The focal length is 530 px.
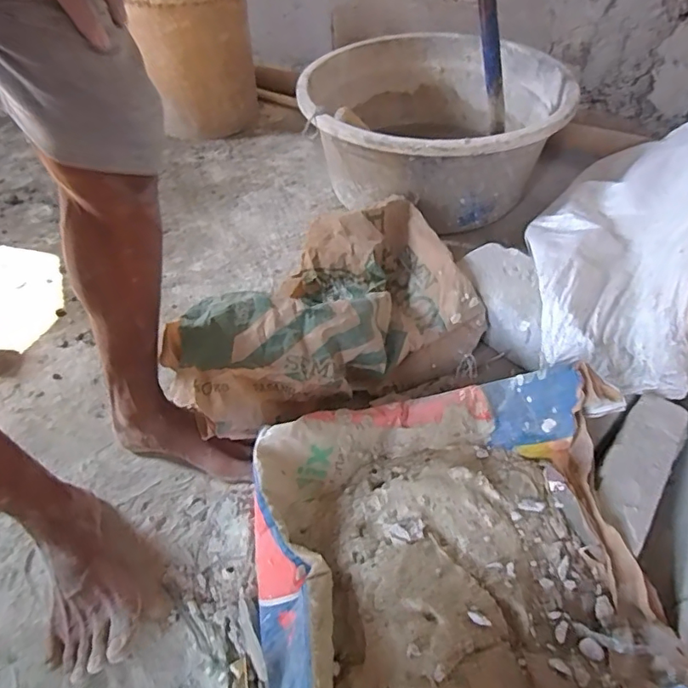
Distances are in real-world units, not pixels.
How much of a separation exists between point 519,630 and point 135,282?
1.613 ft

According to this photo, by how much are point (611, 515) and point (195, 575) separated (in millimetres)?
466

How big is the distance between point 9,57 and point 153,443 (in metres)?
0.460

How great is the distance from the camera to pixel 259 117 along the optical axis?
1.534 meters

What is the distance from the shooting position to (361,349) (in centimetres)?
69.5

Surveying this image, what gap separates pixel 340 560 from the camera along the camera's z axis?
21.36 inches

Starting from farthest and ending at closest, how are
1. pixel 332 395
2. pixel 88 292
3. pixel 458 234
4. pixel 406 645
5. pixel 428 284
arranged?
pixel 458 234 → pixel 428 284 → pixel 332 395 → pixel 88 292 → pixel 406 645

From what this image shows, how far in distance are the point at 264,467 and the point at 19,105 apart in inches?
15.47

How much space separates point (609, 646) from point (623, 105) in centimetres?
136.0

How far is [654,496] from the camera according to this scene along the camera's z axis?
0.563m

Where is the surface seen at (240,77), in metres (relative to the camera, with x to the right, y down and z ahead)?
(-0.265, -0.680, 1.353)

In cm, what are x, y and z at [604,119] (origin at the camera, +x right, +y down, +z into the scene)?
(69.4, -59.9, 141.2)

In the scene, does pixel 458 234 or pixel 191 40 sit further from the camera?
pixel 191 40

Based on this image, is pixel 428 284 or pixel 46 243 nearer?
pixel 428 284

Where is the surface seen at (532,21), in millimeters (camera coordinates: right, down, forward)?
(478, -816, 1341)

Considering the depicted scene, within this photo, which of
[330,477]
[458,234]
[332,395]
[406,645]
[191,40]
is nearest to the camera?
[406,645]

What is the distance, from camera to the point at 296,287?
0.872 metres

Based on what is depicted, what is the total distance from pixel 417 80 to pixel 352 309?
0.853m

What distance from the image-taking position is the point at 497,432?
0.641 m

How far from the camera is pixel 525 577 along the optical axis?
0.528 meters

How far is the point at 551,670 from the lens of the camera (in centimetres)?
45.6

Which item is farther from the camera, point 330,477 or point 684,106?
point 684,106

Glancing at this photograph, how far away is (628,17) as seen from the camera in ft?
4.141
